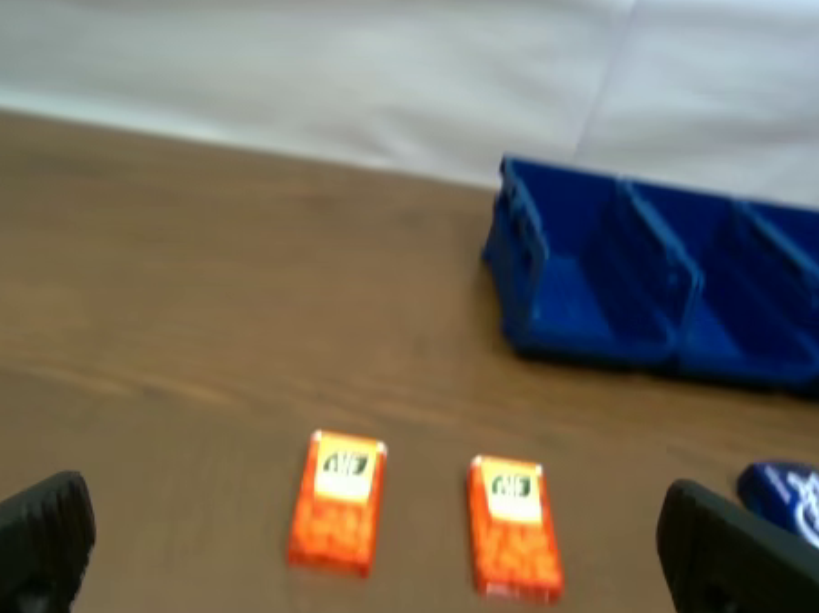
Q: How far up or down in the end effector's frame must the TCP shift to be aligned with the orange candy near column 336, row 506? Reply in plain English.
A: You'd move 5.0 inches down.
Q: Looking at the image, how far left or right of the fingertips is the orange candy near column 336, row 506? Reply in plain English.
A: 0.8 inches to the left or so.
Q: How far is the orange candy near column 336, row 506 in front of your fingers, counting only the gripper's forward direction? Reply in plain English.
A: 4.8 inches from the fingertips.
